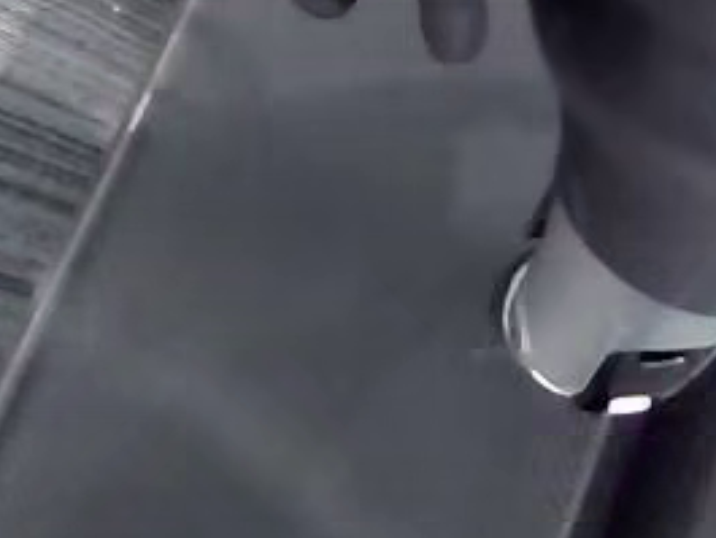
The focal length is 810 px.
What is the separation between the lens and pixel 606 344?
99 millimetres

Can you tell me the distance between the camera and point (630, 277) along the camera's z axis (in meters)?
0.083

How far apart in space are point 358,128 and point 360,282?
5.8cm

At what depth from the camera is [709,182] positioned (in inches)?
2.55

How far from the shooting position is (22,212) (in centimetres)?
67.4

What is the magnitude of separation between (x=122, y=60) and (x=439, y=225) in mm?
503

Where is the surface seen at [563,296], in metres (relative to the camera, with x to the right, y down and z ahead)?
(0.024, 0.004, 0.097)

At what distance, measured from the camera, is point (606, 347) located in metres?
0.099

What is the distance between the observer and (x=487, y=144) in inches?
9.13

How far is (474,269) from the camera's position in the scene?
8.78 inches

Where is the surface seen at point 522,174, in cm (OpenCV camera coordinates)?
(4.4, -2.5, 21.8)

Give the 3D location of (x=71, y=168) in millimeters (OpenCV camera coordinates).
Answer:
(-209, -79, 681)

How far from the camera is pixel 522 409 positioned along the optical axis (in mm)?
198

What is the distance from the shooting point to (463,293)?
223 millimetres
